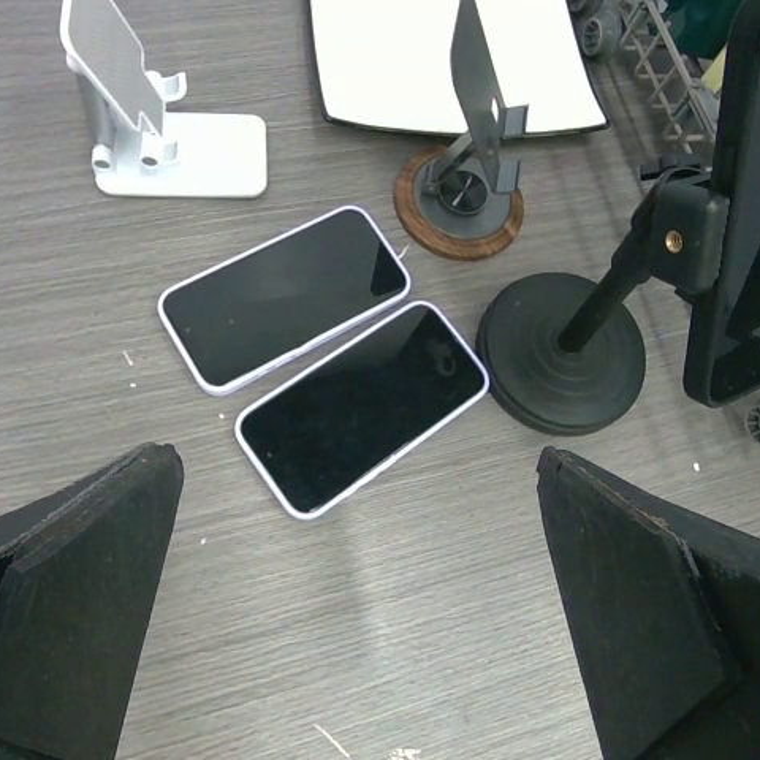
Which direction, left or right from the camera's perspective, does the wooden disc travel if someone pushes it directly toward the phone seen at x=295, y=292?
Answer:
left
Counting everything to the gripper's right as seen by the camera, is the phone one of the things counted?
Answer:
no
